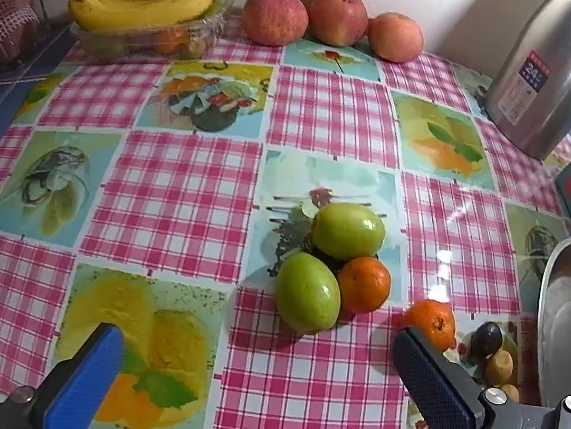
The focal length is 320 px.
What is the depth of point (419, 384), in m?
0.084
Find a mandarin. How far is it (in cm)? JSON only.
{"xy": [363, 284], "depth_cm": 18.9}
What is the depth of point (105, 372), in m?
0.089
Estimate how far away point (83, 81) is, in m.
0.307
